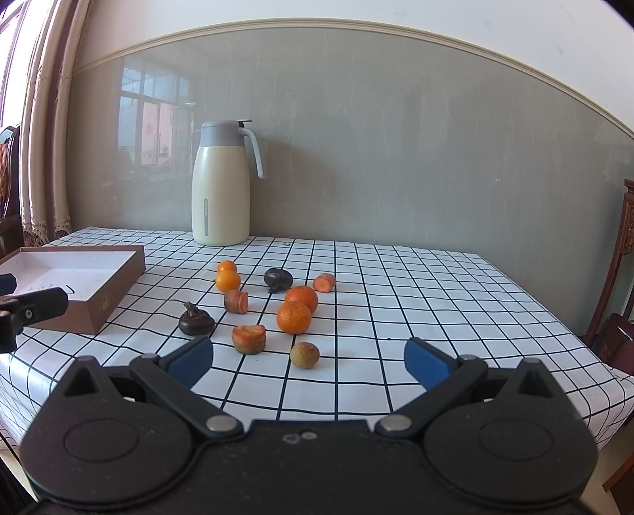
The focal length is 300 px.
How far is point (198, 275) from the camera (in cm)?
47.8
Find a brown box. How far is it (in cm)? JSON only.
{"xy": [95, 274], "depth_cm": 42.6}
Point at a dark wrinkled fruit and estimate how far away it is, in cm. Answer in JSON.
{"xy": [278, 279], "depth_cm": 42.7}
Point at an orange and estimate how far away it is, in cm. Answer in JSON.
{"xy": [293, 317], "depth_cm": 32.3}
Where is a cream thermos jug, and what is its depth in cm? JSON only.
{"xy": [221, 195], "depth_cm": 58.0}
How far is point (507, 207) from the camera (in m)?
0.654
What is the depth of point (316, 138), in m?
0.647
